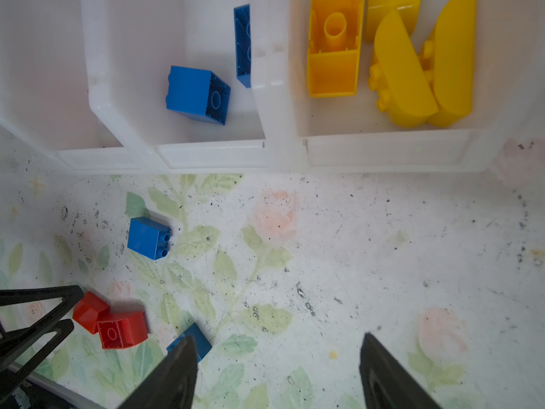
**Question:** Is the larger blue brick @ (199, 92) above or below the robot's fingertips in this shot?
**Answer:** In the shot, the larger blue brick @ (199, 92) is above the robot's fingertips.

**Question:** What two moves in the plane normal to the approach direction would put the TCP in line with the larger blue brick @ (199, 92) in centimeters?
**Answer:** Go 6.6 centimeters to the left and 8.6 centimeters up.

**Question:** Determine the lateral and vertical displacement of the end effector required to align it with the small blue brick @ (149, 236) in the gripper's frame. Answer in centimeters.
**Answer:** Aligning the claw with the small blue brick @ (149, 236) in the end effector's frame takes 13.9 centimeters to the left and 4.2 centimeters down.

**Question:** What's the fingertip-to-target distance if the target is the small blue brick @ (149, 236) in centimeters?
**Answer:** 20.3 centimeters from the fingertips.

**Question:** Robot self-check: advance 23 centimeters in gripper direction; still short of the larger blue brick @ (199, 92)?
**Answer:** no

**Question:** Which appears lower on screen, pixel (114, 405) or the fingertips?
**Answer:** In the frame, pixel (114, 405) appears lower than the fingertips.

